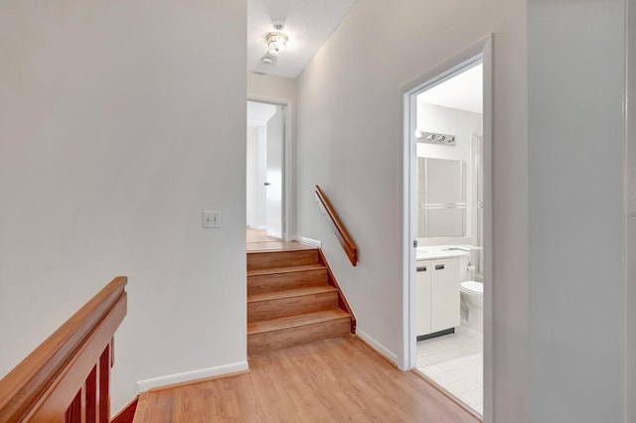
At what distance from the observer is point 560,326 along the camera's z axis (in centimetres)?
98

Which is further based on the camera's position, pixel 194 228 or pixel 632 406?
pixel 194 228

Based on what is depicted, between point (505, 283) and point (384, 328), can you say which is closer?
point (505, 283)

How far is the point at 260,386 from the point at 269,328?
0.55 metres

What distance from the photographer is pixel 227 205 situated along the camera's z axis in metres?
2.11

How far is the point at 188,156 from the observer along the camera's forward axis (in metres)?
2.01

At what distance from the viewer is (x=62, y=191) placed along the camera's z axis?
1.70m

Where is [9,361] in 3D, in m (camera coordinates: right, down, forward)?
(-1.67, 0.82, 1.57)

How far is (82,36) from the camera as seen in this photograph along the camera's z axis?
176 centimetres

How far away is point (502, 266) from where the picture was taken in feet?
4.64

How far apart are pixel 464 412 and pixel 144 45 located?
9.91 feet

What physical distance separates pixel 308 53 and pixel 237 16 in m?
1.52

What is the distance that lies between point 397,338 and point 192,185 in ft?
6.07

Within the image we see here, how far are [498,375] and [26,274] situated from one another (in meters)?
2.57

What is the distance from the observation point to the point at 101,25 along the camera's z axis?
1798mm

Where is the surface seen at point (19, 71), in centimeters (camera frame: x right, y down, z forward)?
(-167, -78, 162)

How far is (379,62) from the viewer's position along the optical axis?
237cm

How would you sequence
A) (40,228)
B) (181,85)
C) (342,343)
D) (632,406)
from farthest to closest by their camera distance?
(342,343) > (181,85) > (40,228) > (632,406)

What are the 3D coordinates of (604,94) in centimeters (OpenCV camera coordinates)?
(85, -35, 86)

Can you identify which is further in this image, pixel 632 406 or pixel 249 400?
pixel 249 400

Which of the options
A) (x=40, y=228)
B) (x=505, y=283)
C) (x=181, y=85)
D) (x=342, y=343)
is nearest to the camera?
(x=505, y=283)

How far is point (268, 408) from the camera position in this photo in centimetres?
173

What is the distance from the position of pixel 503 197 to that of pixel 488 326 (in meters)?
0.66
